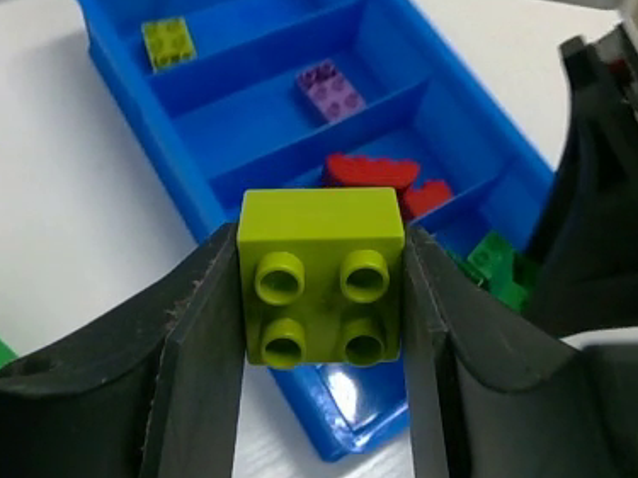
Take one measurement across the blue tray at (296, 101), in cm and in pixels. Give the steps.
Real span ≈ 20.5 cm
Edges: (175, 202), (412, 5)
Span in pixels = √((412 - 175)² + (202 - 5)²) = 308 px
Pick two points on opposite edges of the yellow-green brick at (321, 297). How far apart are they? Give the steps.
Real span ≈ 3.5 cm
Edges: (321, 189), (321, 361)
Span in pixels = 361 - 189 = 172 px
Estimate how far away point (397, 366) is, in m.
0.412
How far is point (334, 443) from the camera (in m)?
0.311
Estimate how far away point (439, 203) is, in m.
0.437
